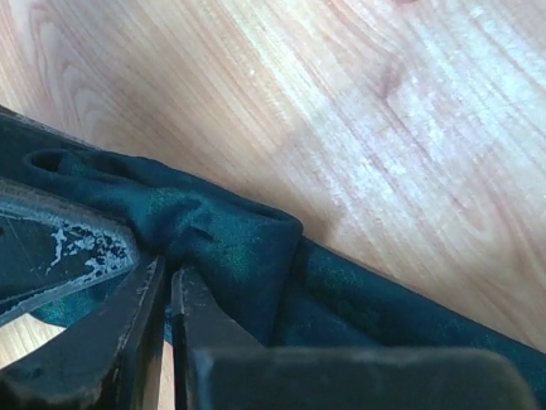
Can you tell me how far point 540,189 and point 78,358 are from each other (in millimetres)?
93

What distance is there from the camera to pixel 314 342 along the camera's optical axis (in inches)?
5.48

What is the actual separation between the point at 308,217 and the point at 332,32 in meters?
0.05

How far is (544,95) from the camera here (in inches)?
4.44

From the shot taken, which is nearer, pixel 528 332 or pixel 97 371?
pixel 97 371

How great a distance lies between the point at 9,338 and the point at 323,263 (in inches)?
6.90

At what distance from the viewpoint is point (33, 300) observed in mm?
132

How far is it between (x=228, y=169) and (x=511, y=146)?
0.07 m

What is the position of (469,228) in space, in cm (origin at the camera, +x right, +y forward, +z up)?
(4.1, 12.3, -0.5)

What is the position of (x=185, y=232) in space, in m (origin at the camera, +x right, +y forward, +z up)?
(-0.023, 0.137, -0.007)

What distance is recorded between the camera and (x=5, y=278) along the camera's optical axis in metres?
0.13

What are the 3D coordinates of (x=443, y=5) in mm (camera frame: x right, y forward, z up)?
(35, 120, 42)

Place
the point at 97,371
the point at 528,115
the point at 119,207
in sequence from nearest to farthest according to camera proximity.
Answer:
the point at 97,371, the point at 528,115, the point at 119,207

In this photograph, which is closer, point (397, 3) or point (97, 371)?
point (97, 371)

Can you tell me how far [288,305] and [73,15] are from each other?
128 mm

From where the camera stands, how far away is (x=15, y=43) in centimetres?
20.7

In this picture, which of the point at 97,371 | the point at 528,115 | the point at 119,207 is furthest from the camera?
the point at 119,207

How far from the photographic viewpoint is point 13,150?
0.15m

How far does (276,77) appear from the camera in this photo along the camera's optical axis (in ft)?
0.47

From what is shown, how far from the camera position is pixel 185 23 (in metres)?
0.16

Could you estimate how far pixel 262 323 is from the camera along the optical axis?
5.45 inches

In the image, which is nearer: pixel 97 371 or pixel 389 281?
pixel 97 371
